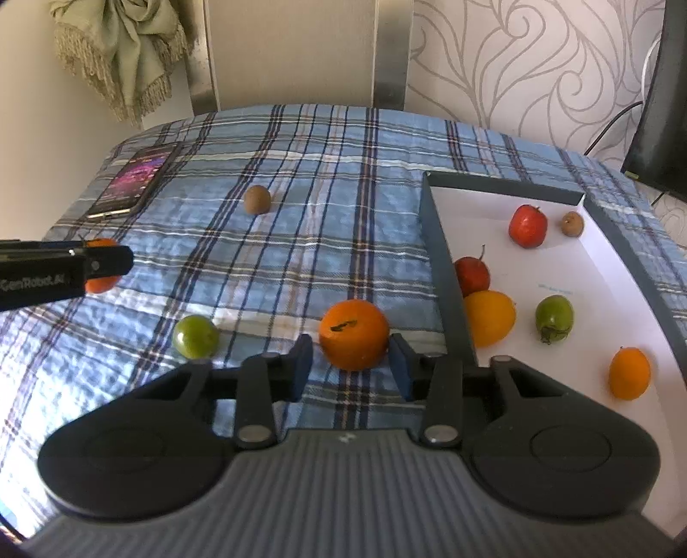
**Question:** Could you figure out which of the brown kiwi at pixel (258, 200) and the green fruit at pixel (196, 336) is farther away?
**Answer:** The brown kiwi

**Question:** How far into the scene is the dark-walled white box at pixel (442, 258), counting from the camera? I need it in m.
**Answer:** 0.184 meters

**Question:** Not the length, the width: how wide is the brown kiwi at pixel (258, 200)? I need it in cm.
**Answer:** 2.5 centimeters

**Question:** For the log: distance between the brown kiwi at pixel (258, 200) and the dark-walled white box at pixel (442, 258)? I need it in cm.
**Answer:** 15.9 centimeters

